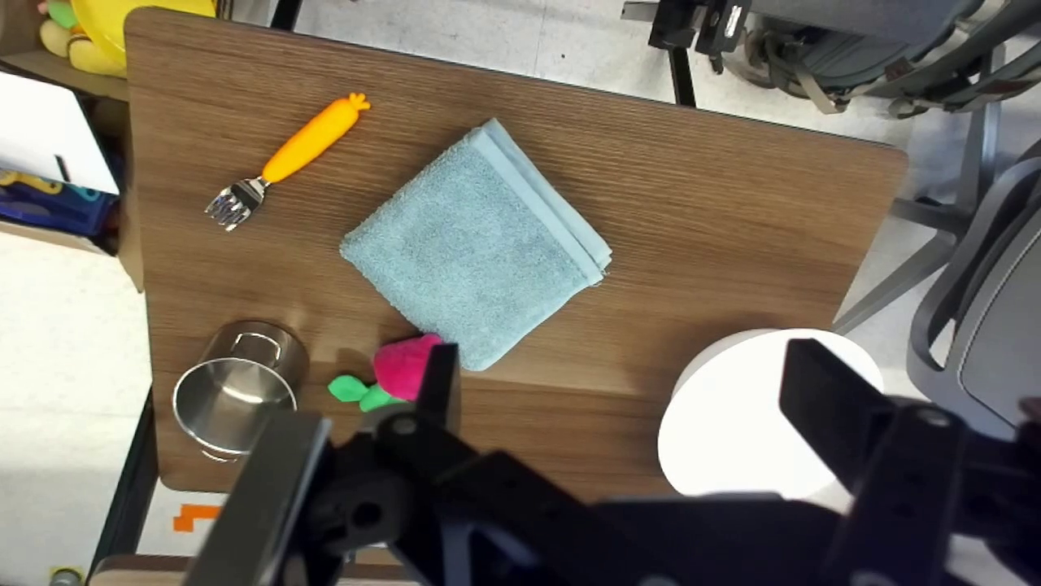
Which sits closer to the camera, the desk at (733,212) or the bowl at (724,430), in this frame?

The desk

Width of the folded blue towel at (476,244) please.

About 17.0 cm

